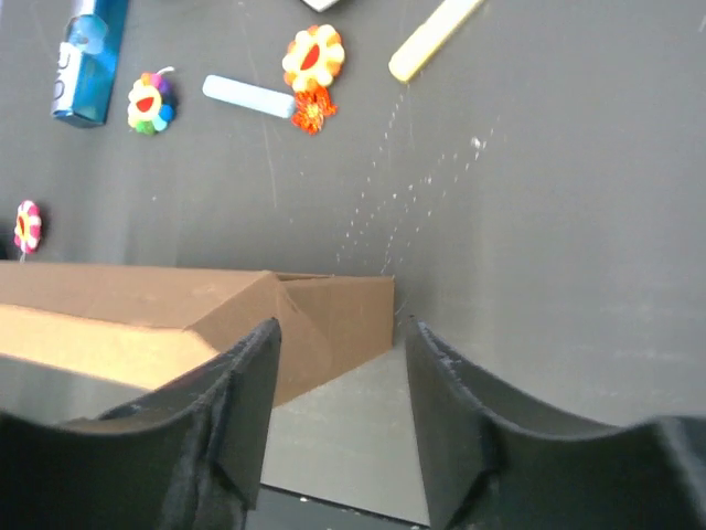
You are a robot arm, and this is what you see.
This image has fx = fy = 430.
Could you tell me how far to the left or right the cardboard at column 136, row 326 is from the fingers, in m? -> 0.09 m to the left.
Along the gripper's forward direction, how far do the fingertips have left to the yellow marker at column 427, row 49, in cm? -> 31 cm.
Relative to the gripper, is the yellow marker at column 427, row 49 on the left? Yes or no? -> No.
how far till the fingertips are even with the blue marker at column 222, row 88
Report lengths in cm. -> 37 cm.
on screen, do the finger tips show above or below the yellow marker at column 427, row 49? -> Below.
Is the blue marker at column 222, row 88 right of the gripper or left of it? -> Left.
